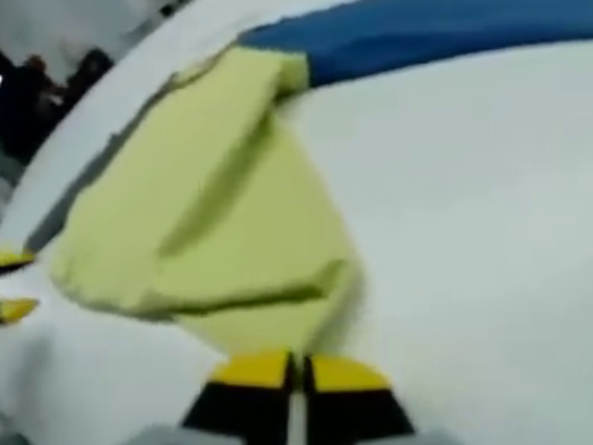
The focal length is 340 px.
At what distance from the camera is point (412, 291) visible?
12.1 cm

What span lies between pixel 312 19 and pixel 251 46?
77mm

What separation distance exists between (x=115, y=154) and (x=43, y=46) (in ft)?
9.552

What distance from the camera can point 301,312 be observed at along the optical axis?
5.34 inches

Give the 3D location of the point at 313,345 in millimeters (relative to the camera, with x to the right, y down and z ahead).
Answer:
(7, 49, 127)

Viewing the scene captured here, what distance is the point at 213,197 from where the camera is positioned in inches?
7.98

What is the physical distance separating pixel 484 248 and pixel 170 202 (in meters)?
0.207

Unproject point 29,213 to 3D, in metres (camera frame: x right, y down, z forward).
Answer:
(-0.693, -0.006, 0.665)

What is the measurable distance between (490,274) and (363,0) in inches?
11.08

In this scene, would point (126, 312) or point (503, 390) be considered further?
point (126, 312)

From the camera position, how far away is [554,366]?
7.8 cm

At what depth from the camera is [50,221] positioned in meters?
0.466

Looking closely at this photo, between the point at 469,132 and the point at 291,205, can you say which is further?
the point at 291,205

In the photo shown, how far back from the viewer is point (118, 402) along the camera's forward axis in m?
0.170

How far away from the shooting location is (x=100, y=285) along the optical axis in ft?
0.757

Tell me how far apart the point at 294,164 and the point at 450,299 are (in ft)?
0.376

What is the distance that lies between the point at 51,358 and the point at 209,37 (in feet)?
1.686

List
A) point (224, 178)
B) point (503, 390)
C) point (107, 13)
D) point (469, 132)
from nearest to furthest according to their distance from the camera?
point (503, 390) < point (469, 132) < point (224, 178) < point (107, 13)

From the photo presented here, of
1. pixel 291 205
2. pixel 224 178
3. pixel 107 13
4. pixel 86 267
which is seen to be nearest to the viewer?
pixel 291 205

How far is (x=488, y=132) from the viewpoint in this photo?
13.4 cm

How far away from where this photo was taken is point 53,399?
21.2 cm

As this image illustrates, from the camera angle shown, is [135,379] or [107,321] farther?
[107,321]

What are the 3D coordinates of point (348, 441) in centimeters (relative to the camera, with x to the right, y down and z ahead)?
(1.2, 5.2, 6.6)
